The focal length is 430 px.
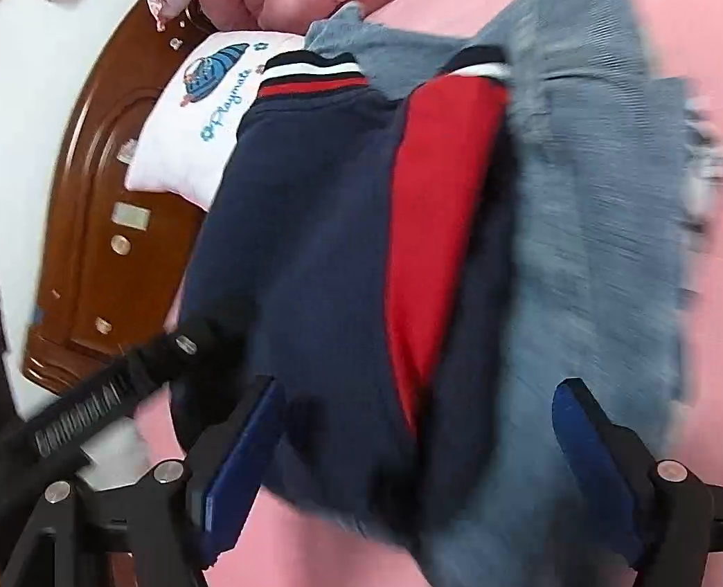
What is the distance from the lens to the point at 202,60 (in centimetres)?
74.9

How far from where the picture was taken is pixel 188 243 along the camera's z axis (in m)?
1.026

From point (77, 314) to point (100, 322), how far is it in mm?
71

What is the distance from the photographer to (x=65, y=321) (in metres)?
0.917

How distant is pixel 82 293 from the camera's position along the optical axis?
93.0 cm

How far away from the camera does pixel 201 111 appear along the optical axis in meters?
0.695

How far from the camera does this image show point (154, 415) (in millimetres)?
950

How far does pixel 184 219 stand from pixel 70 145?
390 millimetres

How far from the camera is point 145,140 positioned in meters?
0.750

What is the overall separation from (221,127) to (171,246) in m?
0.448

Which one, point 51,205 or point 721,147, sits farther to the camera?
point 51,205

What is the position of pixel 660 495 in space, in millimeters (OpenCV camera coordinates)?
(56, 41, 61)

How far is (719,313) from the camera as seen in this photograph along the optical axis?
0.160 m

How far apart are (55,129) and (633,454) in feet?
4.332

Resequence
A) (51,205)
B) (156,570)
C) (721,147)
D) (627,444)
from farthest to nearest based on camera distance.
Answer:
(51,205) > (721,147) > (627,444) > (156,570)

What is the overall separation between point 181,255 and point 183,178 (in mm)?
349

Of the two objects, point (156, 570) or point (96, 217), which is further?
point (96, 217)

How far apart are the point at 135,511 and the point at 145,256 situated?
105.9cm

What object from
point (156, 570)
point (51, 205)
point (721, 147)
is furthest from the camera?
point (51, 205)

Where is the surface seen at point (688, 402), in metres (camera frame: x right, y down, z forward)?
(0.163, 0.059, 0.164)

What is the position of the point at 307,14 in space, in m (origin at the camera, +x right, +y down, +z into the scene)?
(-0.146, -0.647, 0.841)

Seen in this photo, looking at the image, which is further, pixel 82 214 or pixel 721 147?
pixel 82 214

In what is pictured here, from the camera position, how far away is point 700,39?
18.8cm
